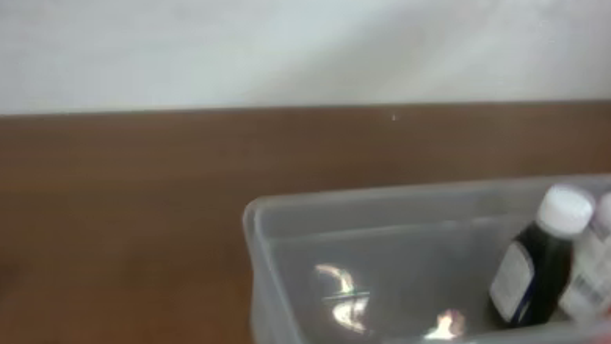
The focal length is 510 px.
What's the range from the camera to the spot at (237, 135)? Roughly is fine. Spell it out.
Fifty-nine centimetres
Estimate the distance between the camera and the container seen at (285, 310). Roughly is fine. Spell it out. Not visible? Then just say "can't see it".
Twenty-five centimetres
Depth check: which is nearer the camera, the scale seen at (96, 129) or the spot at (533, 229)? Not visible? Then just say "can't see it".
can't see it
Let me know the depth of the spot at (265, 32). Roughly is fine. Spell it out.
Sixty-one centimetres
